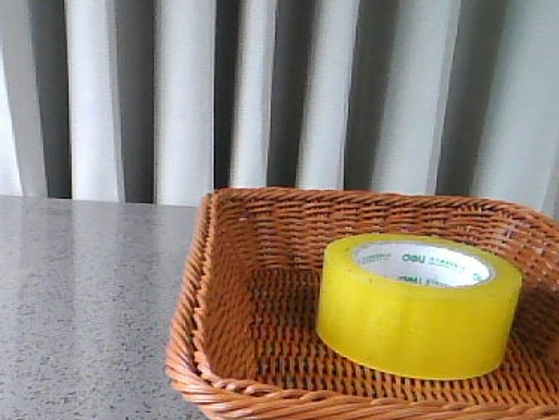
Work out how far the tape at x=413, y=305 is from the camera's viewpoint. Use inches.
15.5 inches
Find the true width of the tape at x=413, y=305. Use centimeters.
10.8 centimeters
